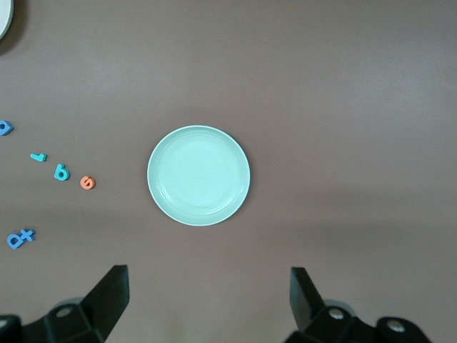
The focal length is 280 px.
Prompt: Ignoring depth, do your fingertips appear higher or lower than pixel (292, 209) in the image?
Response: lower

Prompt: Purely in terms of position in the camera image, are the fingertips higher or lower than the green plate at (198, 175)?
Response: lower

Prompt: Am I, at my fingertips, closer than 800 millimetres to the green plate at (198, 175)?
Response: yes

